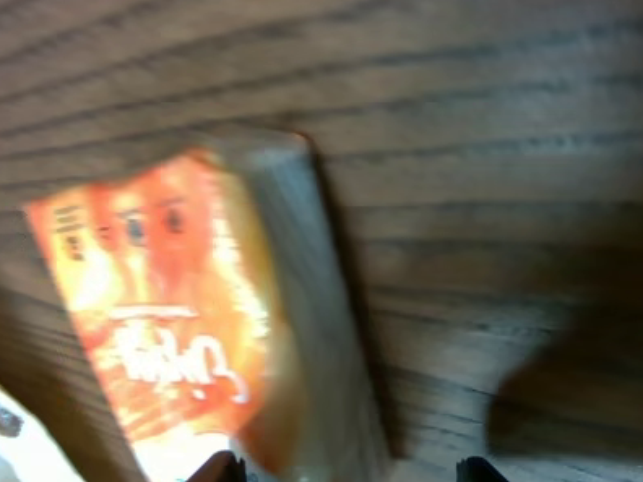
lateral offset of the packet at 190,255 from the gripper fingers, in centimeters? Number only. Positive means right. -2.6
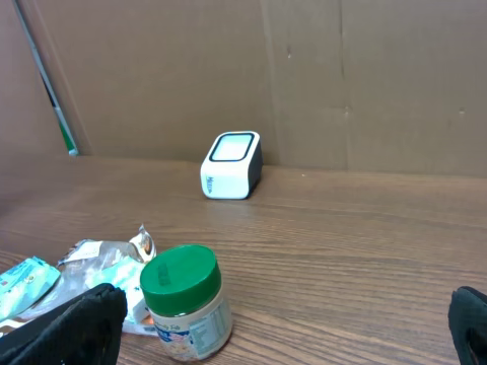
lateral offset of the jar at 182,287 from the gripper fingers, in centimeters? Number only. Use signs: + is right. -9.0
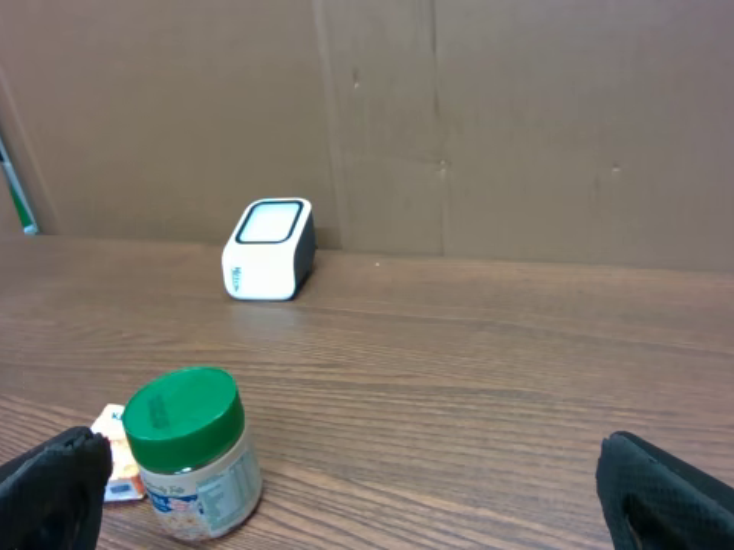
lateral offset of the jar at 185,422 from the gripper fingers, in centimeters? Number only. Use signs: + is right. -9.7
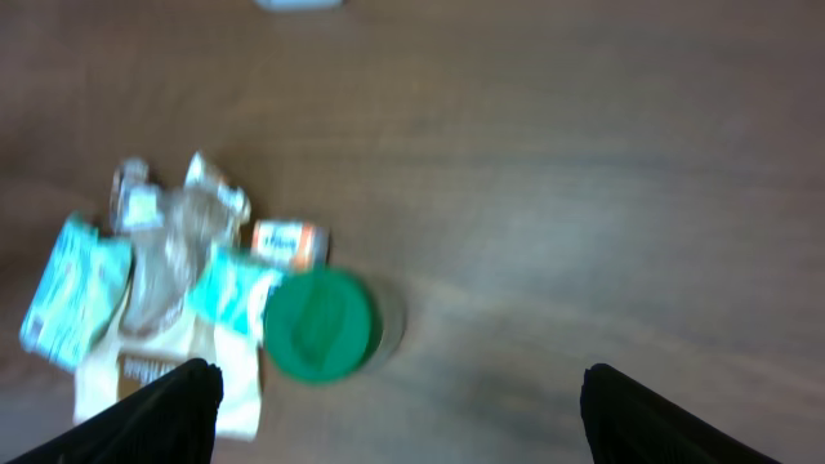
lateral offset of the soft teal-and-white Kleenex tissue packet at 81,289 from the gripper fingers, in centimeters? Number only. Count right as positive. -27.3
